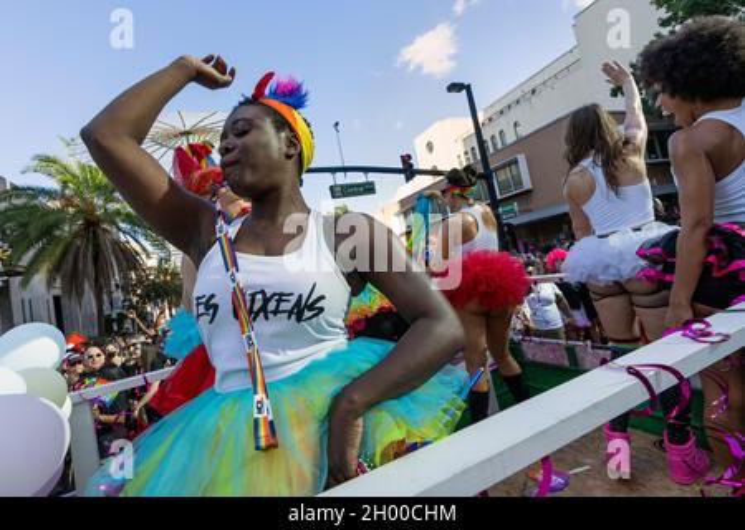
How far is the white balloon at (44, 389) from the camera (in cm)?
210.9
